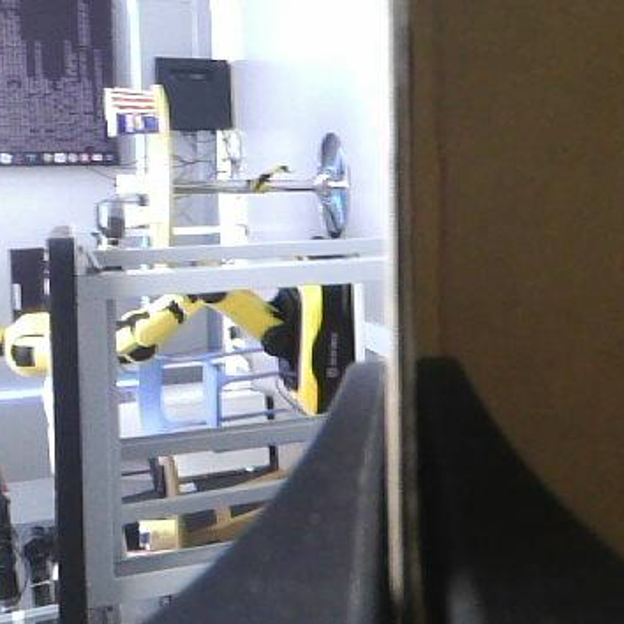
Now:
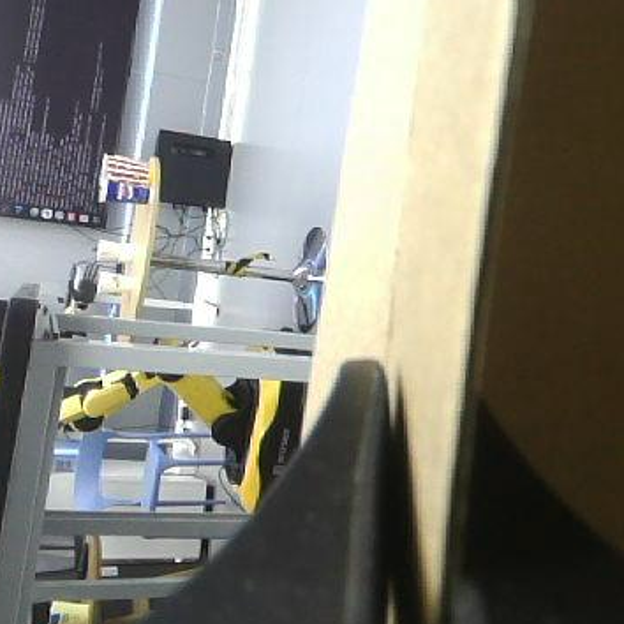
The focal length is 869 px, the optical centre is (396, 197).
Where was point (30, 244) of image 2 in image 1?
[50, 190]
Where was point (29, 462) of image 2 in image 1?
[96, 396]
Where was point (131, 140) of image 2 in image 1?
[128, 71]
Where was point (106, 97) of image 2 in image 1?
[95, 32]
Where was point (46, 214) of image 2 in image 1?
[59, 158]
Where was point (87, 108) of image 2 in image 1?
[78, 45]
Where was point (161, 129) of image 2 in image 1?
[155, 56]
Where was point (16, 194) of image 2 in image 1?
[26, 143]
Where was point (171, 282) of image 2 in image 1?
[197, 208]
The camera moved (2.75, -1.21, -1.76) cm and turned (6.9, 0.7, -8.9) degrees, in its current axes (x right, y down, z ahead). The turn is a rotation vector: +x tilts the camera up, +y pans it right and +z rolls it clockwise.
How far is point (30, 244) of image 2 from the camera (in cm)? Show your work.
In image 1: (50, 190)
Lens distortion: small
Without the rotation = (50, 190) rotated by (-6.9, -0.7, 8.9) degrees = (34, 240)
Parallax in x = 34 − 30 = 4 px, too small to triangulate
Estimated depth ≈ 482.3 cm
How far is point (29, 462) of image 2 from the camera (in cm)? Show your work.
In image 1: (96, 396)
Lens distortion: small
Without the rotation = (96, 396) rotated by (-6.9, -0.7, 8.9) degrees = (38, 458)
Parallax in x = 38 − 29 = 9 px, too small to triangulate
Estimated depth ≈ 210.0 cm
